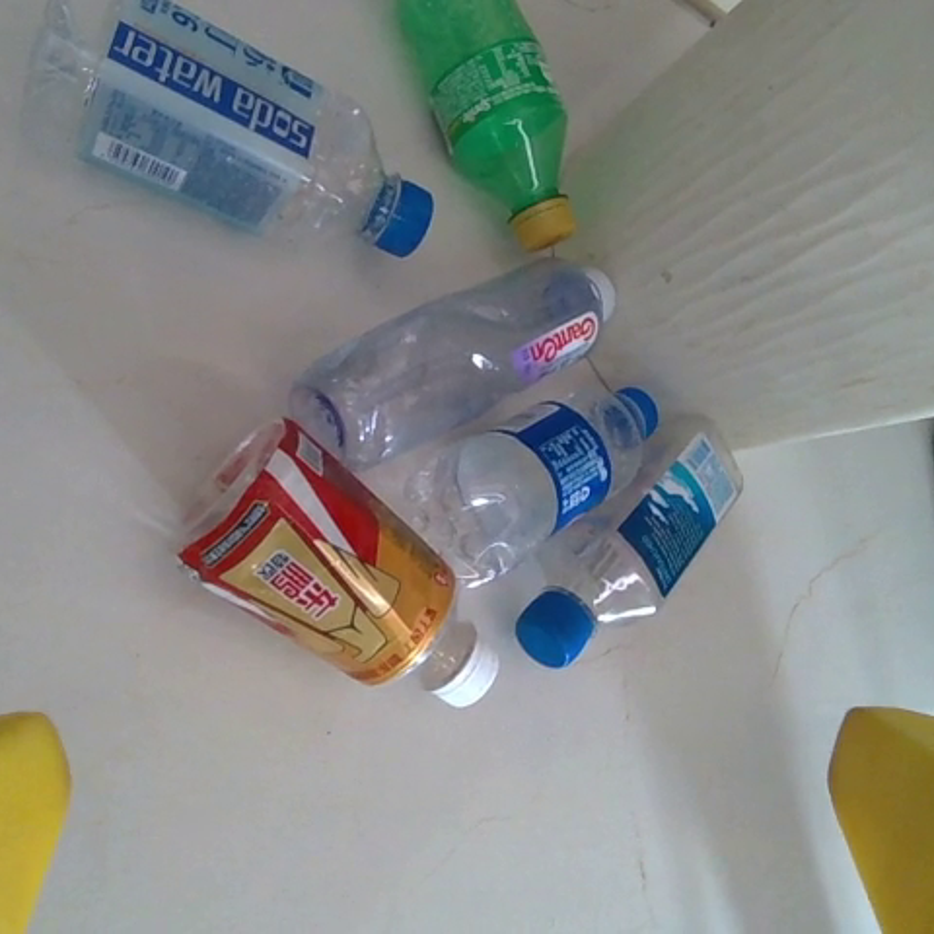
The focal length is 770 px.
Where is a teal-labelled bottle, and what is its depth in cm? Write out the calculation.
Position in the image: (481, 63)
Opposite edges: (445, 134), (557, 90)
Apparent size = sqrt((557 - 445)**2 + (134 - 90)**2) = 120 px
True size ~ 5.8 cm
Depth = focal length * true size / apparent size = 770 * 5.8 / 120 = 37.2 cm
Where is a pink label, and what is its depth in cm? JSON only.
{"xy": [573, 339], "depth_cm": 35.9}
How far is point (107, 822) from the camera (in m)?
0.259
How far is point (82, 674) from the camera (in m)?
0.264
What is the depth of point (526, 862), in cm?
34.3
